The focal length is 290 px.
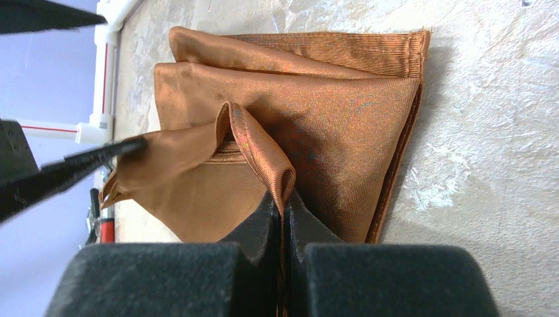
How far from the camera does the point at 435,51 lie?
105 millimetres

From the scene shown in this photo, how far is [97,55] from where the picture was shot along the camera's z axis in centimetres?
46.8

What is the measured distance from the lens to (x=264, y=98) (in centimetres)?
16.2

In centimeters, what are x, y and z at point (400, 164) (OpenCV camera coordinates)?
(4.5, 0.1, 11.2)

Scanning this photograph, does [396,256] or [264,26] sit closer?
[396,256]

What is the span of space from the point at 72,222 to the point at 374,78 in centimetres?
73.5

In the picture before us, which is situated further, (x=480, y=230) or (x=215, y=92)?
(x=215, y=92)

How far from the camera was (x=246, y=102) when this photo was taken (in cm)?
17.4

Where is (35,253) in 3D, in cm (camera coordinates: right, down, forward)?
(-52.7, 19.1, 59.7)

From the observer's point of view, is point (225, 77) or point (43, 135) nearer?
point (225, 77)

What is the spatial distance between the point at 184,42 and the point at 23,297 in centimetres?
71.8

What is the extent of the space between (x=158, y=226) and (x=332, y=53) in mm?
258

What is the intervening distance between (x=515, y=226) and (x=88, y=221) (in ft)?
2.174

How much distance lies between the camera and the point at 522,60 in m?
0.086

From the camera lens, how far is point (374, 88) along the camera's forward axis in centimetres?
11.8

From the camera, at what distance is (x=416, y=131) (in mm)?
109

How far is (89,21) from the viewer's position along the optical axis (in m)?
0.209

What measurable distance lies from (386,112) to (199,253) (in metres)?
0.099

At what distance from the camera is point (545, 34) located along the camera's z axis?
0.082 metres

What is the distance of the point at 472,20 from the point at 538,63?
0.026 m

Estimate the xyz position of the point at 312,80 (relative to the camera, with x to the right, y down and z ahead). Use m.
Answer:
(0.014, -0.041, 0.141)

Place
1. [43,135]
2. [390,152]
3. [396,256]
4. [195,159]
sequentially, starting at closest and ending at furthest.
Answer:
1. [396,256]
2. [390,152]
3. [195,159]
4. [43,135]

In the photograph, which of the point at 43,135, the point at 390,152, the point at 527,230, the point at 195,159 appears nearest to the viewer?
the point at 527,230
